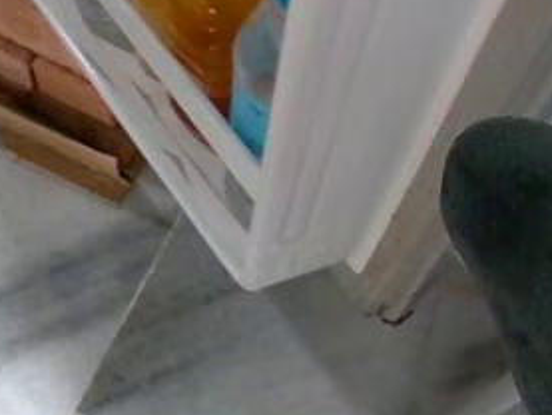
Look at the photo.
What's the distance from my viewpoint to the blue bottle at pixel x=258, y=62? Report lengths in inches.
15.3 inches

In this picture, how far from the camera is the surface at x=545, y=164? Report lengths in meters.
0.089 meters

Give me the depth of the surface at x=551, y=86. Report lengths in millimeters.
353 millimeters

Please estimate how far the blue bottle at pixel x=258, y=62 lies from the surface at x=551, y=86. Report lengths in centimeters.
12.8 centimeters

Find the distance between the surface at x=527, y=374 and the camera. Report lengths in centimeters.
9.4 centimeters

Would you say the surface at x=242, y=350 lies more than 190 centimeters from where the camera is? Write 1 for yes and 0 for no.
0

